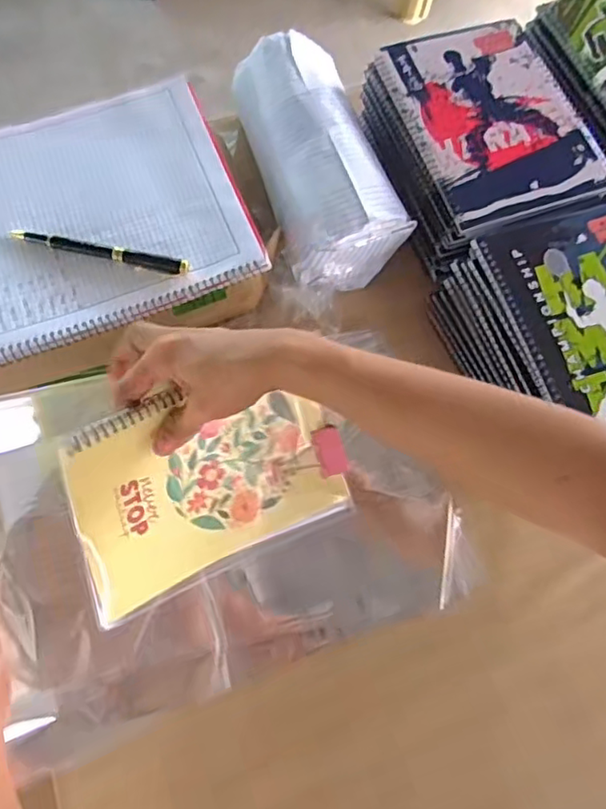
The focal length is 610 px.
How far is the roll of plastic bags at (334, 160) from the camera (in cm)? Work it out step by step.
Opposite edges: (253, 47), (370, 282)
Actual size ≈ 24.4 cm
Apparent size = √((370 − 253)² + (282 − 47)²) = 263 px
Depth = focal length × actual size ÷ apparent size = 610 × 24.4 ÷ 263 = 56.6 cm
